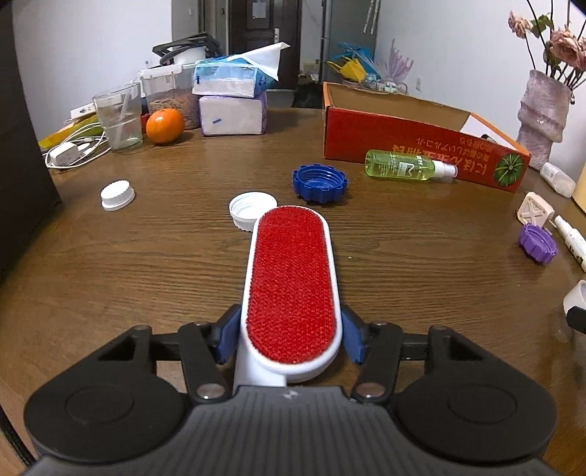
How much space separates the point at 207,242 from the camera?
22.2 cm

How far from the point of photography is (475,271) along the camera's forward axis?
203 millimetres

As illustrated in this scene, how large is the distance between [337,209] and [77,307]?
0.816 ft

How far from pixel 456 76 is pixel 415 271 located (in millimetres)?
1493

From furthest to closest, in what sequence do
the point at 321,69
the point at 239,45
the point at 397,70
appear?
the point at 239,45 > the point at 321,69 > the point at 397,70

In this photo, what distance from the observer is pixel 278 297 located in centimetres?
14.1

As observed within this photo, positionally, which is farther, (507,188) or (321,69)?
(321,69)

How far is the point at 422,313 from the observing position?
17.4 cm

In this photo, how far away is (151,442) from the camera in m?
0.038

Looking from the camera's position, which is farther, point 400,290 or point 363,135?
point 363,135

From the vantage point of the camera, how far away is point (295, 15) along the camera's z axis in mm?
3251

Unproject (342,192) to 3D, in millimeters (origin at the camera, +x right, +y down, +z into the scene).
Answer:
(50, -50, 264)

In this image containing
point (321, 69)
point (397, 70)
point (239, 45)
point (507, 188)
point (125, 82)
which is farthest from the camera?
point (239, 45)

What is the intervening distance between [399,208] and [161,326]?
24.2cm

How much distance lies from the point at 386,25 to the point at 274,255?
284.5cm

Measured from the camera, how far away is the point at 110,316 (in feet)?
0.527

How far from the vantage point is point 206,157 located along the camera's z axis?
0.343m

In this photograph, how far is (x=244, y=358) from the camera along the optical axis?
0.121 meters

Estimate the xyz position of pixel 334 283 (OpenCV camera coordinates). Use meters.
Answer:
(0.024, 0.022, 0.151)

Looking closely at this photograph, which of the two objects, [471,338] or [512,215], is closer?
[471,338]

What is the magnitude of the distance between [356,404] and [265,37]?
4848 millimetres

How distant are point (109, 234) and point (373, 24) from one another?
3.137 meters

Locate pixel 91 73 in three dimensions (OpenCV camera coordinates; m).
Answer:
(-2.080, -1.765, 1.838)
